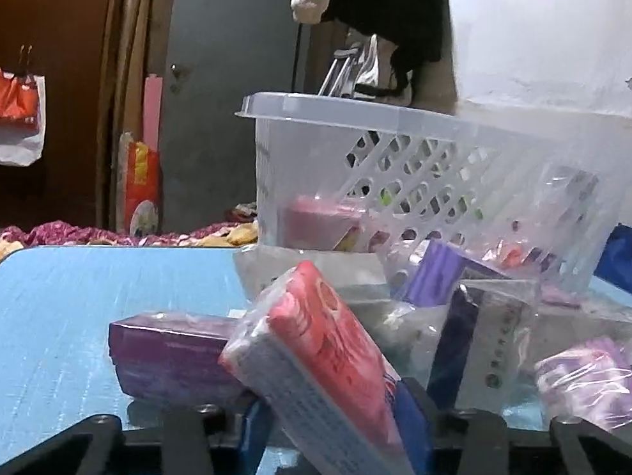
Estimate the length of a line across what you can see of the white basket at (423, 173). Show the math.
Actual size: about 8.0 cm
Edge pixels: (379, 252), (400, 107)
Size in the image = sqrt((400 - 379)^2 + (252 - 107)^2) = 147 px
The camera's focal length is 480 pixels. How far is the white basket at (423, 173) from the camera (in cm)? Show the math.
Distance from the camera = focal length * actual size / size in the image = 480 * 8.0 / 147 = 26.1 cm
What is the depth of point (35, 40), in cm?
171.6
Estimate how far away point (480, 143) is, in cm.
25.0
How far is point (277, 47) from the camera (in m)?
2.526
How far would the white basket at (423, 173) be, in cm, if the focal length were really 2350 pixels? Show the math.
Distance from the camera = focal length * actual size / size in the image = 2350 * 8.0 / 147 = 127.9 cm
